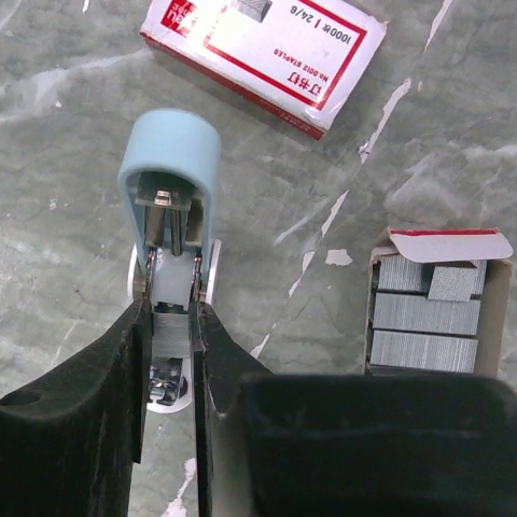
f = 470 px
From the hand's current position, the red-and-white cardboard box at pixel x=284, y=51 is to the right.
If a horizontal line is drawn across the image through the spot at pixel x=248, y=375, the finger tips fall above it.
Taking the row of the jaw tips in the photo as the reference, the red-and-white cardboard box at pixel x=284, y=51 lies above it.
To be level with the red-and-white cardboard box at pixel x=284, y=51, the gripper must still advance 5.8 centimeters.
